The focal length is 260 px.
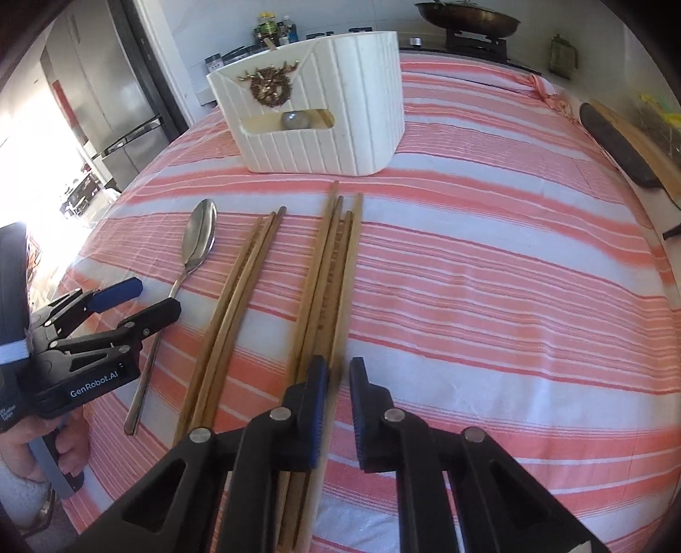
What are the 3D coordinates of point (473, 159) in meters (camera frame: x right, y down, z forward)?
(0.130, -0.128, 0.199)

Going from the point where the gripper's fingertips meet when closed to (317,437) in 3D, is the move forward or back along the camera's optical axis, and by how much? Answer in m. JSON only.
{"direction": "back", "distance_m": 0.056}

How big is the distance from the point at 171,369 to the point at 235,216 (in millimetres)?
139

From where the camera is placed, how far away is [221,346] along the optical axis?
144 mm

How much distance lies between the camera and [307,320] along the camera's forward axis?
14.4 centimetres

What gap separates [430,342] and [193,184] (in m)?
0.313

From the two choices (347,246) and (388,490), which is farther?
(347,246)

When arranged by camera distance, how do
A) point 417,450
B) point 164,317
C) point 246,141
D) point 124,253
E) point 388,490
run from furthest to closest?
point 124,253
point 246,141
point 164,317
point 388,490
point 417,450

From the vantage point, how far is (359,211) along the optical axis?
0.590 ft

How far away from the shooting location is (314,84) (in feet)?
0.467

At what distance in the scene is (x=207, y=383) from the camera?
0.132 meters

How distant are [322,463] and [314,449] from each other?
48 millimetres

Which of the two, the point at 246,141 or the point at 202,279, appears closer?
the point at 202,279

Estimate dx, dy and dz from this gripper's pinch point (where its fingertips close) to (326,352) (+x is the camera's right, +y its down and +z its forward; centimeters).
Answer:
(-0.6, -0.7, 0.4)

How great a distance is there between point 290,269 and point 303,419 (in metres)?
0.107

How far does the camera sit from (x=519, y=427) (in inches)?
3.69

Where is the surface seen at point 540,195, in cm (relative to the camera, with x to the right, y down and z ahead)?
(17.9, -8.6, 16.4)

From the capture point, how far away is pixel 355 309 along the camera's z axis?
0.146 metres

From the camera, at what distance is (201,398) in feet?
0.419

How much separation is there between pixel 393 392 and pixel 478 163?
8.42 inches

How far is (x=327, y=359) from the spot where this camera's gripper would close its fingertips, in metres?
0.007

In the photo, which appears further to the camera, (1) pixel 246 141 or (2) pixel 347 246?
(1) pixel 246 141

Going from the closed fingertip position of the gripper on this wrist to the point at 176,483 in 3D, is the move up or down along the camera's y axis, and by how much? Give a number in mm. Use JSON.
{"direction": "down", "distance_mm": 17}

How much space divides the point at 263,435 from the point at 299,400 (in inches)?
0.93

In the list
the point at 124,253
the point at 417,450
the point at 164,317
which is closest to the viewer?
the point at 417,450

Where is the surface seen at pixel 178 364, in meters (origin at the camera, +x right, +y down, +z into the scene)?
(-0.104, 0.046, 0.146)

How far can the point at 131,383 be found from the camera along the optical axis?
0.470 ft
